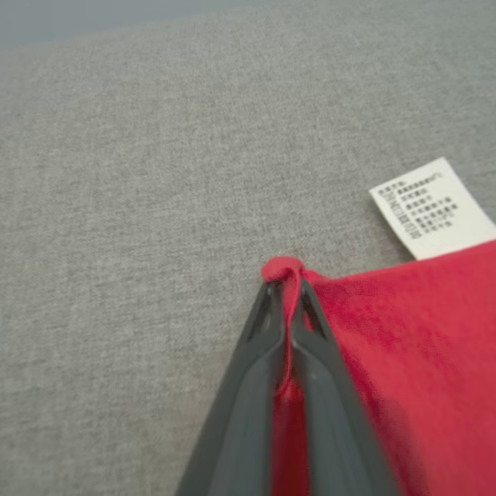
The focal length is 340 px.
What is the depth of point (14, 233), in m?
0.117
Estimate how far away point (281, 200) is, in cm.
11.7
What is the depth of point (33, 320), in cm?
10.0
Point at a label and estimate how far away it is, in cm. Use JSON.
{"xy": [435, 207], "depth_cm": 10.6}
